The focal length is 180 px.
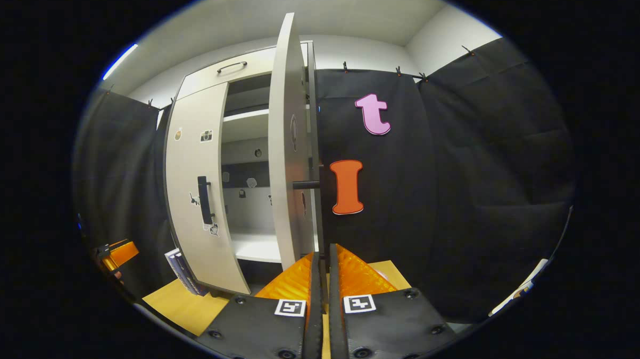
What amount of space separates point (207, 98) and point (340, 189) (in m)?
0.361

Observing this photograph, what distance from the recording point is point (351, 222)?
1.366ft

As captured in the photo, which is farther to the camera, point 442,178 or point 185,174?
point 442,178

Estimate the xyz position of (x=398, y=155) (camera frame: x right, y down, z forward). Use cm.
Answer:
(20.5, -7.0, 40.7)

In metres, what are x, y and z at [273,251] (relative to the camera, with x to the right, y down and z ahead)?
(-0.073, 0.128, 0.237)

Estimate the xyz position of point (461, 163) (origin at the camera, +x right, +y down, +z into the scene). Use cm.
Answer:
(35.9, -4.7, 32.0)

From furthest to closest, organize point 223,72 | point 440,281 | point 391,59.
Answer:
point 391,59
point 440,281
point 223,72

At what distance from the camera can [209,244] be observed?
0.676 feet

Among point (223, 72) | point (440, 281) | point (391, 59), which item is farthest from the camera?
point (391, 59)

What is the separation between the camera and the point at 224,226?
20.5 cm

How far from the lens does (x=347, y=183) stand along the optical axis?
0.410 metres

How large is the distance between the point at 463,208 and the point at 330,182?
14.28 inches

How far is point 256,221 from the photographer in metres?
0.356

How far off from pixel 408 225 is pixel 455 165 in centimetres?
22.6

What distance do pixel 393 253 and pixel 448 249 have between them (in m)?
0.168

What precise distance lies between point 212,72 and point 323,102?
0.300 metres

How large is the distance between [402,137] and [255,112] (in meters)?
0.371

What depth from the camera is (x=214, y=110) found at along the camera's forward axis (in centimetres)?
20.0

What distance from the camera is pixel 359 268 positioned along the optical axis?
3.67 inches

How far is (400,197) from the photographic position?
40.9cm

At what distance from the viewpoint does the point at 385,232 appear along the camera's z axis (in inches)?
16.27

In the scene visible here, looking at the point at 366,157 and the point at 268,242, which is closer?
the point at 268,242
